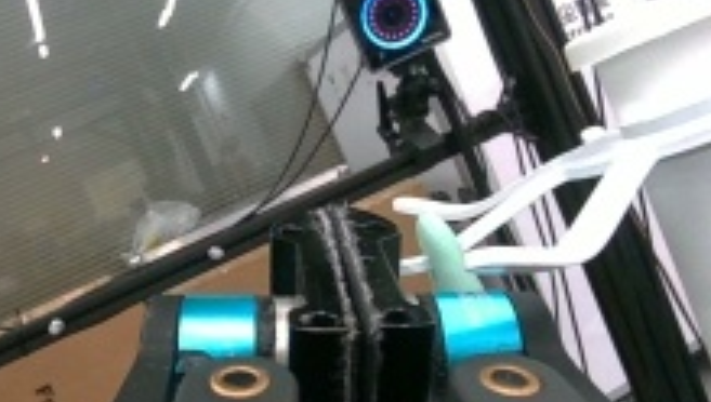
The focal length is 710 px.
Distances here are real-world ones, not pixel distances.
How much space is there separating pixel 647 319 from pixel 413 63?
58.7 cm

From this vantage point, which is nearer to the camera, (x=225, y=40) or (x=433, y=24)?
(x=433, y=24)

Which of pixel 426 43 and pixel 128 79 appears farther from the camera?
pixel 128 79

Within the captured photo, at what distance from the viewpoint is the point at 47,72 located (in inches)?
92.56

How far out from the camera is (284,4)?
2703mm

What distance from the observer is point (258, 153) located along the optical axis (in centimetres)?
263.4

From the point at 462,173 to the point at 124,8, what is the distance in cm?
170.9

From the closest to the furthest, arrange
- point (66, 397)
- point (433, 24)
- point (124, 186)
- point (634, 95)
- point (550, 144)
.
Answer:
point (634, 95) < point (433, 24) < point (550, 144) < point (66, 397) < point (124, 186)

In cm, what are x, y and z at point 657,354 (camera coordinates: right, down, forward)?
(50.0, 26.1, 124.8)

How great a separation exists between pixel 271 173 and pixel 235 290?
0.95m

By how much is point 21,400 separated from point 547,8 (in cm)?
136.4

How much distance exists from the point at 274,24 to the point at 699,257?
105.76 inches

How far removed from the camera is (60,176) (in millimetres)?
2351

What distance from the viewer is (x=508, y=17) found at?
119.0cm

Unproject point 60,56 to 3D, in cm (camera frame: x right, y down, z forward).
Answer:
(-103.1, -50.7, 237.1)

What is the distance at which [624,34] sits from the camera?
0.342ft

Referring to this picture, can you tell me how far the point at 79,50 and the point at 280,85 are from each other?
0.74 metres

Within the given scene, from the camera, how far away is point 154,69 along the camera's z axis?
2.50 m

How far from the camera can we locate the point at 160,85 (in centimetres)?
250.8

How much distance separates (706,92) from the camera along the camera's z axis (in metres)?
0.10

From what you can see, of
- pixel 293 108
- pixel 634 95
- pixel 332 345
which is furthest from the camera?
pixel 293 108

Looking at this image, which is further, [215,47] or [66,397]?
[215,47]

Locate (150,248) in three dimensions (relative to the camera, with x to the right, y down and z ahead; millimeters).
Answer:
(-581, 133, 1941)
